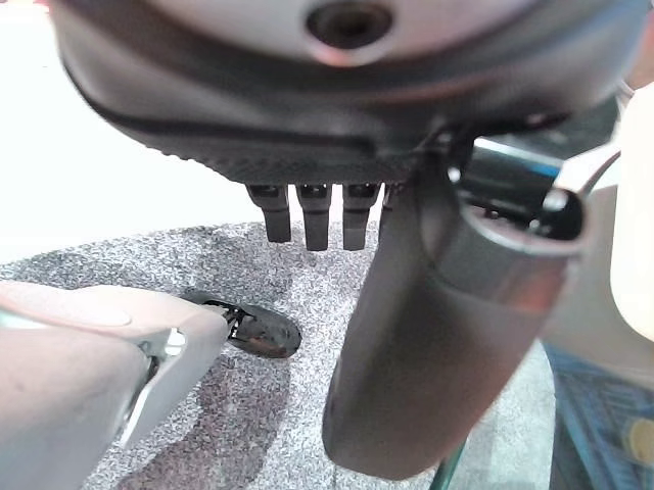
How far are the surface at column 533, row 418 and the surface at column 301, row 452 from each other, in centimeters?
About 46.6 cm.

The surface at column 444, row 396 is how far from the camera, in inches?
About 2.3 in.

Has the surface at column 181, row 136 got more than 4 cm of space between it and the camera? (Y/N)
Y.

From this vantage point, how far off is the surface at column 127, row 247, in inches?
About 17.0 in.

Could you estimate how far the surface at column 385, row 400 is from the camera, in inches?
About 2.5 in.

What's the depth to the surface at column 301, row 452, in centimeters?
About 47.1 cm.

